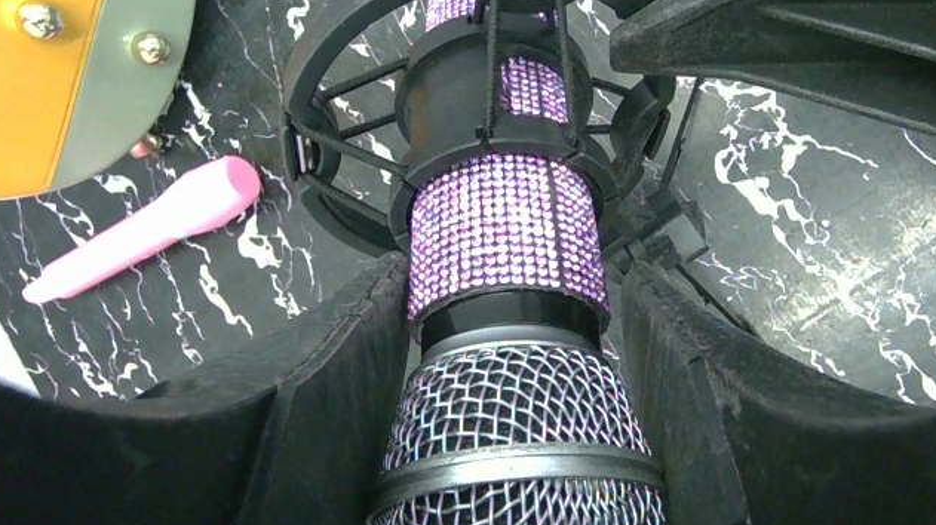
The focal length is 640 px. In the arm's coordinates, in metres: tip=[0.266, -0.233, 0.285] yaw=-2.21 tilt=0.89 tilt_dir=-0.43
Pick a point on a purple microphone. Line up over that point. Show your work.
Purple microphone: pixel (518, 456)
Spot straight below the gripper: (516, 267)
Error right in the image ≈ 0.016 m
Error up in the image ≈ -0.019 m
Image right, in the arm's axes = (cos(yaw), sin(yaw)) = (cos(-2.21), sin(-2.21)) = (-0.597, -0.803)
Image up, in the arm's axes = (-sin(yaw), cos(yaw)) = (0.803, -0.597)
Move = error right · image right + error up · image up = 0.016 · (-0.597, -0.803) + (-0.019) · (0.803, -0.597) = (-0.025, -0.002) m
Goal = tip + move = (0.266, -0.233) + (-0.025, -0.002) = (0.241, -0.235) m
Length of the move = √((-0.025)² + (-0.002)²) = 0.025 m
Already lined up (within 0.02 m)? 0.025 ≥ 0.02, so no
